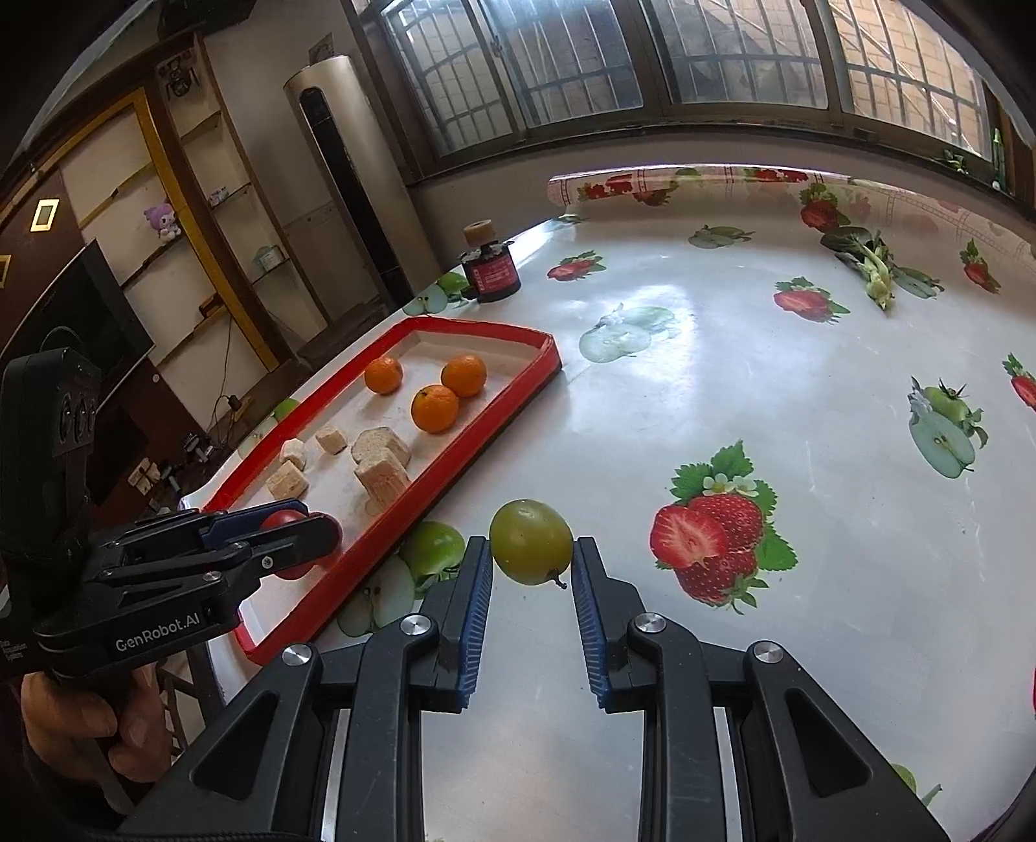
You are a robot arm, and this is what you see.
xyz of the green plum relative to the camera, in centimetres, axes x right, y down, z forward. 0.1, 2.7, 11.4
